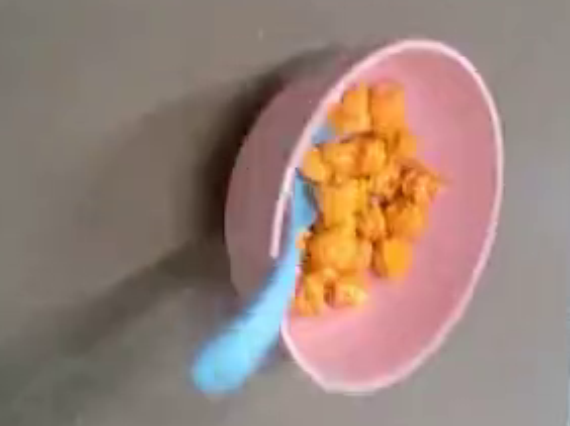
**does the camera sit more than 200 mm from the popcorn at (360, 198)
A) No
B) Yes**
B)

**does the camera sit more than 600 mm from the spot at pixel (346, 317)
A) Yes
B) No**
B)

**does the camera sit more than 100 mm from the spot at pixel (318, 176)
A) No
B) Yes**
B)

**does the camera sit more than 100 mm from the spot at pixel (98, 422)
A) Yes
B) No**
A)

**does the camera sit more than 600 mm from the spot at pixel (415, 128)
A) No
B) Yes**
A)

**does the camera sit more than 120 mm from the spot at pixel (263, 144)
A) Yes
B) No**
A)

